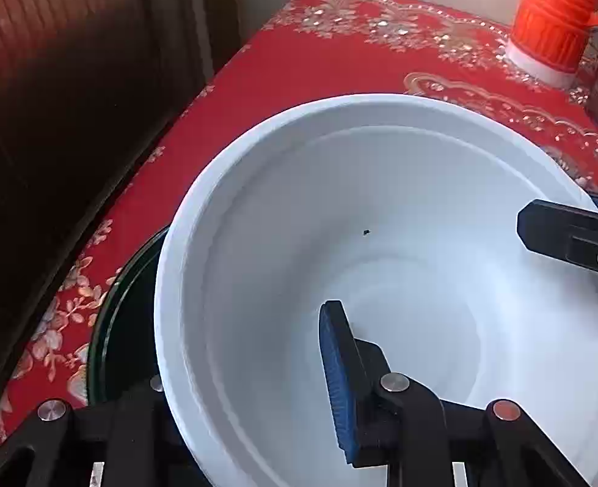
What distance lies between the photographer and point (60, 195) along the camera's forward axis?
1.519ft

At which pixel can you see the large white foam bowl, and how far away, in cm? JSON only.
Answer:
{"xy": [404, 313], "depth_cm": 14.9}

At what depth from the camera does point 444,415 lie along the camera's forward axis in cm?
7.0

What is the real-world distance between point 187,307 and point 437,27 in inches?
23.84

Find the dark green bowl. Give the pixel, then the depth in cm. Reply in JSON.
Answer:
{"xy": [123, 325], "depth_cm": 14.9}

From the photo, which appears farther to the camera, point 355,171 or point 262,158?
point 355,171

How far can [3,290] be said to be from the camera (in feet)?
1.263

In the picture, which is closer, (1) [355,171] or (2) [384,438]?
(2) [384,438]

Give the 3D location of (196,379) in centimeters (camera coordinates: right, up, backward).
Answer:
(-2.2, -3.0, -7.6)

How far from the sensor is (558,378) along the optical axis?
11.4 cm

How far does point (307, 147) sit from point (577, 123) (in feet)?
1.542

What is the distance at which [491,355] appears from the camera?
13.9 centimetres

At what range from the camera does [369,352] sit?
0.325 ft

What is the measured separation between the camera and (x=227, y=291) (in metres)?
0.107

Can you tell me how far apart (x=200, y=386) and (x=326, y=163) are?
86 mm

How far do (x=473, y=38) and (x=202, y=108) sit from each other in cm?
44.8

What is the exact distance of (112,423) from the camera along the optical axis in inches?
2.51

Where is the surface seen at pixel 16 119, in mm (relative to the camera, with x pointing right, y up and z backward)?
(-343, 147, -345)

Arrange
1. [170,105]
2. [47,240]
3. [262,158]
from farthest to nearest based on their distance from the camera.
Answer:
1. [170,105]
2. [47,240]
3. [262,158]
